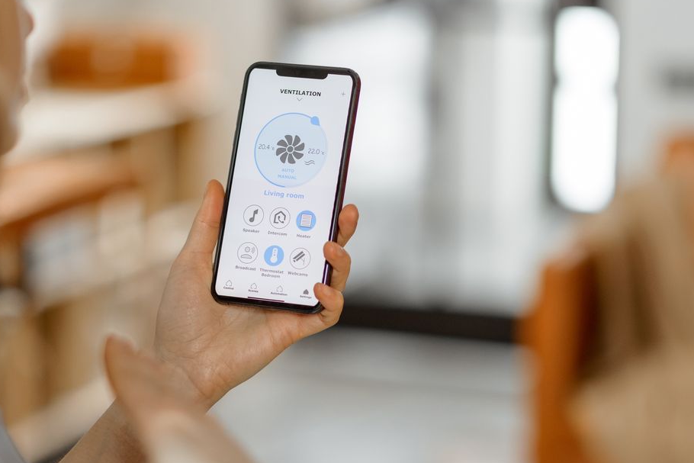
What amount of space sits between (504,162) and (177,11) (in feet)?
3.70

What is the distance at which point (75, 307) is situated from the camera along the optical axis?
3.50 m

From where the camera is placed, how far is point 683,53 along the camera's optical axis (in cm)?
394

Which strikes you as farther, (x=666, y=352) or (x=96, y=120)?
(x=96, y=120)

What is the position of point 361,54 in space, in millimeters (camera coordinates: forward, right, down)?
(4353, 44, -531)

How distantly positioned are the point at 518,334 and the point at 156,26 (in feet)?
4.65

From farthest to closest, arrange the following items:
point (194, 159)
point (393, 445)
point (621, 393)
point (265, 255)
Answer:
point (194, 159), point (393, 445), point (621, 393), point (265, 255)

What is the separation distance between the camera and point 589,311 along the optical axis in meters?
2.96

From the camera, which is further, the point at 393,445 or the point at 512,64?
the point at 512,64

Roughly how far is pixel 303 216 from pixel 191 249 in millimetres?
74

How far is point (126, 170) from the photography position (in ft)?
12.0

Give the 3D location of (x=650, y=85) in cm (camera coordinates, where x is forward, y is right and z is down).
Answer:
(399, 83, -40)

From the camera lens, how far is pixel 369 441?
3.59 metres

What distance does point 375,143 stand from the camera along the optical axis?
4377 millimetres

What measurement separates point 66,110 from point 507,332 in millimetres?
1444

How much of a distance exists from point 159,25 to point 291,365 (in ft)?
3.66

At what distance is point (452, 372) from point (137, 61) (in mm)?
1273

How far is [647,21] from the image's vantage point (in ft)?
13.0

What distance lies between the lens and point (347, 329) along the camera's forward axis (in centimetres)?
441

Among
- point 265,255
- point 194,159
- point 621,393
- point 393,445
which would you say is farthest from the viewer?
point 194,159

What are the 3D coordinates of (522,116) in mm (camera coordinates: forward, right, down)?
(4240, 509, -335)

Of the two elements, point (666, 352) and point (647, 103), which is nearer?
point (666, 352)

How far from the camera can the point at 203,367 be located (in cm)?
86
